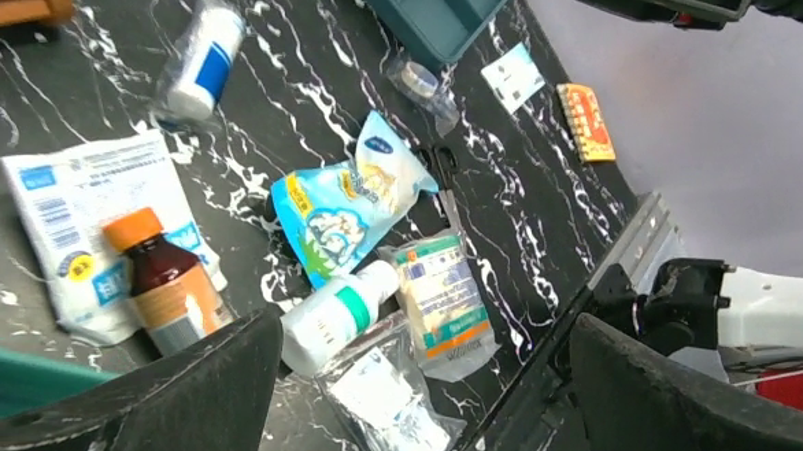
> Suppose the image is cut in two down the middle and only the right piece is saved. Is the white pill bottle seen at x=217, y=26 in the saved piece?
No.
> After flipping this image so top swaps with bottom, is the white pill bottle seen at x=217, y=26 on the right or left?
Left.
